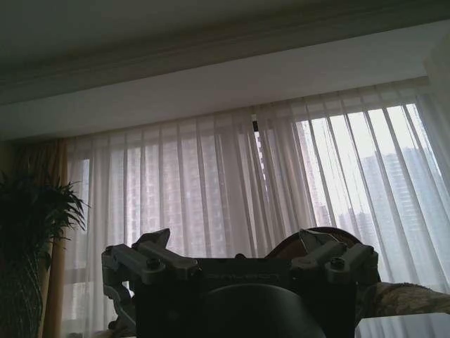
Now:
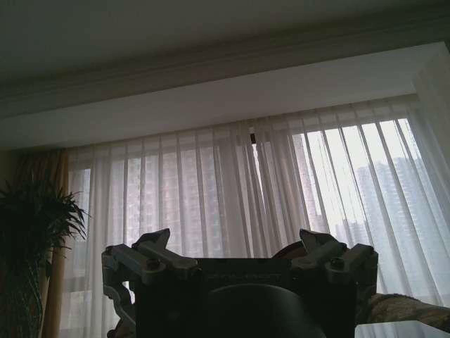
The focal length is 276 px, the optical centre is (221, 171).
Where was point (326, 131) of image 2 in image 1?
[331, 117]
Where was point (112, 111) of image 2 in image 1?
[109, 98]
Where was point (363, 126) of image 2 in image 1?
[370, 112]
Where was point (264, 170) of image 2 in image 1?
[267, 159]
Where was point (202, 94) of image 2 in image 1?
[203, 79]
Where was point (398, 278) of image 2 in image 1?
[405, 267]
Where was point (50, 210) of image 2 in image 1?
[47, 201]
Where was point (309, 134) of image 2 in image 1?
[313, 121]
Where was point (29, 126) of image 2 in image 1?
[24, 115]
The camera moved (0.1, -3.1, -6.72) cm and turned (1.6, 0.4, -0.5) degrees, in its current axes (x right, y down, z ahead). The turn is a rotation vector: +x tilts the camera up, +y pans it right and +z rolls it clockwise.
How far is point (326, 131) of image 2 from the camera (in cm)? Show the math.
In image 1: (331, 117)
Lens distortion: small
With the camera's turn undone = (331, 117) rotated by (-1.6, -0.4, 0.5) degrees = (329, 126)
Parallax in y = 126 - 131 = -5 px, too small to triangulate
Depth ≈ 268.7 cm
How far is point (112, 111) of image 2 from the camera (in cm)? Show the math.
In image 1: (109, 98)
Lens distortion: small
With the camera's turn undone = (109, 98) rotated by (-1.6, -0.4, 0.5) degrees = (108, 105)
Parallax in y = 105 - 111 = -6 px, too small to triangulate
Depth ≈ 226.7 cm
